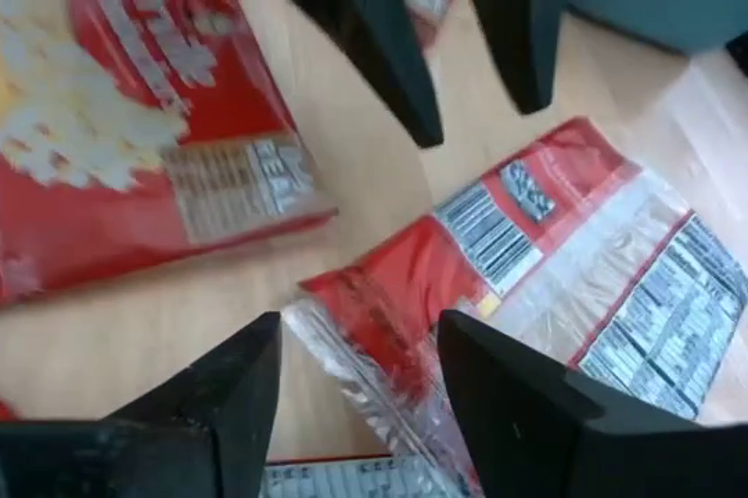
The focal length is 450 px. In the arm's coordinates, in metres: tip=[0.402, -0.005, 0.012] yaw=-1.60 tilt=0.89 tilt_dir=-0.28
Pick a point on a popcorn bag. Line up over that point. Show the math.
Popcorn bag: pixel (96, 157)
Where the gripper would land: (342, 339)
Gap right in the picture: about -0.068 m
Gap up in the picture: about 0.039 m
Picture right, in the arm's axes = (cos(yaw), sin(yaw)) = (cos(-1.60), sin(-1.60)) = (-0.029, -1.000)
Picture up, in the arm's axes = (-sin(yaw), cos(yaw)) = (1.000, -0.029)
Move = gap right * picture right + gap up * picture up = -0.068 * (-0.029, -1.000) + 0.039 * (1.000, -0.029) = (0.041, 0.067) m
New position = tip + move = (0.402, -0.005) + (0.041, 0.067) = (0.443, 0.062) m
Distance to move = sqrt(0.041^2 + 0.067^2) = 0.079 m
Lined up before the move (within 0.02 m)? 0.079 >= 0.02, so no
